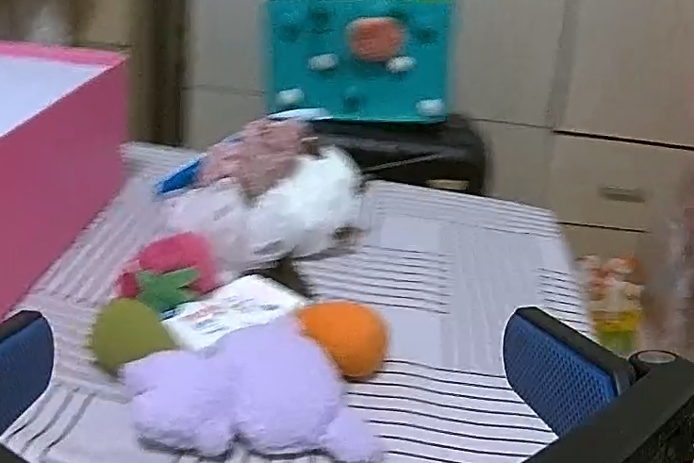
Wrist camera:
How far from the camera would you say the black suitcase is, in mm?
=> Somewhere near 1079 mm.
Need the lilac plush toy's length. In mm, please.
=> Best guess, 103 mm.
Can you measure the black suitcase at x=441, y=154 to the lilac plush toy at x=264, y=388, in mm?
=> 821 mm
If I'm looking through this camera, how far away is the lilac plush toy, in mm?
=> I'd estimate 310 mm.
